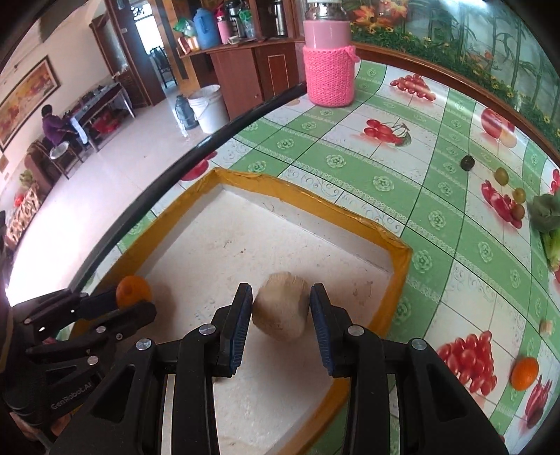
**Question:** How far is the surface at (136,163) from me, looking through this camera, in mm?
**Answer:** Approximately 1703mm.

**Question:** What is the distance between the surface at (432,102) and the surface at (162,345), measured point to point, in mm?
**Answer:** Approximately 488mm.

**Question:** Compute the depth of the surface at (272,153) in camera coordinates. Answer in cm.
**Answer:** Approximately 24cm.

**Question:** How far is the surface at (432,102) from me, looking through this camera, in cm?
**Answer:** Approximately 27cm.

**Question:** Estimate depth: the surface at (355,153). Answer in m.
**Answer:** Approximately 0.23m.

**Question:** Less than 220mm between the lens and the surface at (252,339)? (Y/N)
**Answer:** Y.

